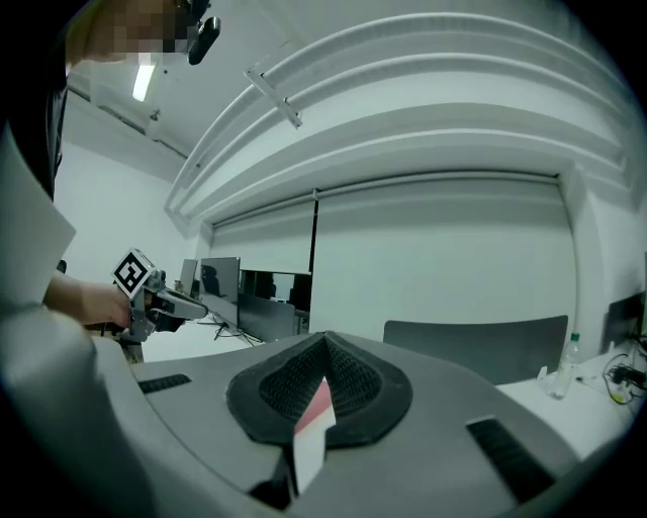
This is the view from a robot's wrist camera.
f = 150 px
Q: What is the distance between the camera and the spot at [235, 271] in mm?
A: The camera is 717 mm from the spot at [235, 271].
Q: I'd like the distance from the camera to the spot at [372, 272]. I need it in mm.
A: 836 mm.
Q: Give me the depth of the spot at [272, 175]. I need it in mm.
A: Maybe 1164 mm.
Q: Of the spot at [208, 199] and the spot at [355, 362], which has the smaller depth?
A: the spot at [355, 362]
Q: does the spot at [232, 321] sit further than 2000 mm away from the lens
A: no
Q: The spot at [229, 300] is less than 300 mm from camera, true?
A: no
Q: What is the Euclidean distance between the spot at [235, 271] and the spot at [229, 300] in mm?
A: I'd say 168 mm.
